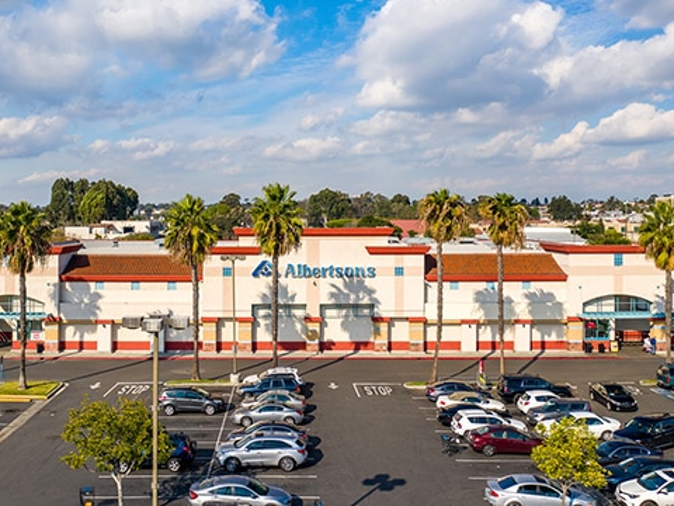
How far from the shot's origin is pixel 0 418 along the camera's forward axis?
39.6m

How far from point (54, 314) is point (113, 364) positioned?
813 cm

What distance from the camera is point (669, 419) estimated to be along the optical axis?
3628cm

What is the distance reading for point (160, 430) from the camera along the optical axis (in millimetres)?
26328

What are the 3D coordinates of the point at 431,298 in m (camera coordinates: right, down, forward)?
(8.38, 4.04, 60.04)

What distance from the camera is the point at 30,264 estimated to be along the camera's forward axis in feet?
150

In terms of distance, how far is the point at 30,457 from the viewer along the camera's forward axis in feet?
108

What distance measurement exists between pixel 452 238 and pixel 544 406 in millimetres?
13402

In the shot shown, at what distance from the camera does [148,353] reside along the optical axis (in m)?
58.4

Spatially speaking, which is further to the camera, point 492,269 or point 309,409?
point 492,269

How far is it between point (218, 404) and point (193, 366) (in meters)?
13.3

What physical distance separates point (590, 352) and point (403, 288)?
58.0 ft

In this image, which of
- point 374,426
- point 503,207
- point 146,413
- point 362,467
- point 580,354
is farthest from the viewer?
point 580,354

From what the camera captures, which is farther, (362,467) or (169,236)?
(169,236)

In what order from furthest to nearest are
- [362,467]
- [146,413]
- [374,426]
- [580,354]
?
1. [580,354]
2. [374,426]
3. [362,467]
4. [146,413]

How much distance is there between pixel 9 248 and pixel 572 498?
3781 centimetres

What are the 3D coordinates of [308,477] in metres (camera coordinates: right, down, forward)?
(-1.32, 10.21, 30.79)

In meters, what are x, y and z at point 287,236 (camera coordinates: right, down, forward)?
(-3.61, -1.16, 48.82)

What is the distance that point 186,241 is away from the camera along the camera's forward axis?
47807 millimetres

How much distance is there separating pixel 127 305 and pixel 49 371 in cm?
910

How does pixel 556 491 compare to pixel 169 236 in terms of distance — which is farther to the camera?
pixel 169 236

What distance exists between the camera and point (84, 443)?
2456 centimetres

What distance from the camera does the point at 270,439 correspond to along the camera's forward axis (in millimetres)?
31868
